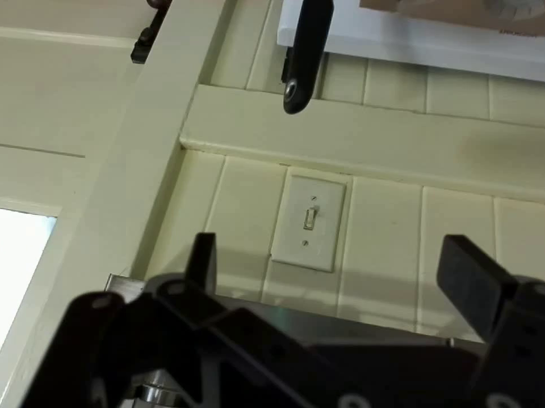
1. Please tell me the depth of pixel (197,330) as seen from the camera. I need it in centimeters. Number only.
9.4
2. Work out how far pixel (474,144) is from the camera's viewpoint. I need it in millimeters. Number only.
534
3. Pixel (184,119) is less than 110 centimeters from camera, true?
yep
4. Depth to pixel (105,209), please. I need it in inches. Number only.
20.2
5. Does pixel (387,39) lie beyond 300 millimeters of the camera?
yep
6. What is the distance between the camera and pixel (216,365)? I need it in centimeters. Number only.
9.4
